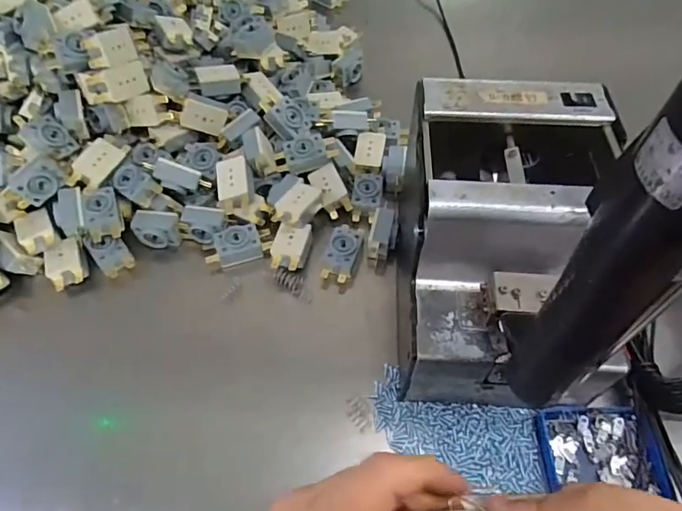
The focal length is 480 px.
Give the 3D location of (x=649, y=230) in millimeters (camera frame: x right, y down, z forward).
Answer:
(95, -8, 148)

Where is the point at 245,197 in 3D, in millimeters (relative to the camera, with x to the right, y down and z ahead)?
(-81, -50, 409)

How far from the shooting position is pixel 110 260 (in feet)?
1.320

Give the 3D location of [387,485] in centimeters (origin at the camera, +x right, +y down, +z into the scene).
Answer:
(1.9, 9.2, 19.3)

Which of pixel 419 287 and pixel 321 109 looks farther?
pixel 321 109

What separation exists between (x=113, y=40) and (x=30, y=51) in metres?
0.076

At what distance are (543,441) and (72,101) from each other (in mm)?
463

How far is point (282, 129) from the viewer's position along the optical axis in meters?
0.447

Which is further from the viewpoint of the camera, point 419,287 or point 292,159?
point 292,159

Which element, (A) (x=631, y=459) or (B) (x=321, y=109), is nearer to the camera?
(A) (x=631, y=459)

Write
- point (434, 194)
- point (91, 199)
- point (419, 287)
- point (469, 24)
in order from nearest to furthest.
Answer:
point (434, 194)
point (419, 287)
point (91, 199)
point (469, 24)

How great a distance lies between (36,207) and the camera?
0.413 metres

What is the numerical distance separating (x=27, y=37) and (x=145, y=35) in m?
0.105

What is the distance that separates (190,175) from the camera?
412 mm

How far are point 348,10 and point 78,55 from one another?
1.183ft

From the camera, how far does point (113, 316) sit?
0.395 m

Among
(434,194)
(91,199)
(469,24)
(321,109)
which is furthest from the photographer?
(469,24)

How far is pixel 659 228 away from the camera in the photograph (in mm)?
145

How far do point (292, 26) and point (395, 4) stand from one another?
6.56 inches

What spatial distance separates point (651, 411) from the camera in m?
0.315

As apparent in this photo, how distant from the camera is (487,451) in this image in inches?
12.48

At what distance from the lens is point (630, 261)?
0.163m

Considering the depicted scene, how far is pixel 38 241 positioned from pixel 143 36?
22.8 centimetres
